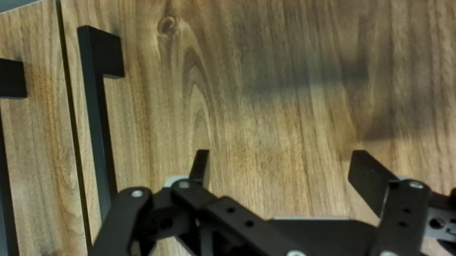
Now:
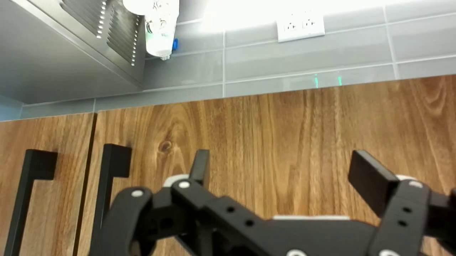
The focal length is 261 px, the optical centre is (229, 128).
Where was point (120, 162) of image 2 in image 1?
[108, 57]
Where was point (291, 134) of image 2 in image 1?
out of view
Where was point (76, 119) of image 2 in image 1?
[33, 11]
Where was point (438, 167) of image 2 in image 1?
out of view
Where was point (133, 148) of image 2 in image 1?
[122, 37]
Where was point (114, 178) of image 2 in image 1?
[106, 80]
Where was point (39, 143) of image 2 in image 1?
out of view
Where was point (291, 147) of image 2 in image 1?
out of view
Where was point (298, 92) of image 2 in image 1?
out of view
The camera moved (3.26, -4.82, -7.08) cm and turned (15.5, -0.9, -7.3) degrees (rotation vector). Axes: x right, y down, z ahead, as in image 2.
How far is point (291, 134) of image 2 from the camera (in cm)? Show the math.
Same point in image 1: out of view, so can't triangulate
Estimated depth ≈ 25.6 cm
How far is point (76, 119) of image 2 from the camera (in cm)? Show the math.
Same point in image 1: (33, 11)
Lens distortion: small
Without the rotation = (33, 11) rotated by (-15.5, 0.9, 7.3) degrees = (67, 68)
Disparity in y = 68 − 119 = -51 px
Pixels from centre = 68 − 128 = -60 px
Depth = (focal length × move down − pixels from centre × move ahead) ÷ disparity = (261 × (-4.82) − (-60) × (-7.08)) ÷ (-51) = (-1258.02 − 424.8) ÷ (-51) = -1682.82 ÷ (-51) = 33.0 cm
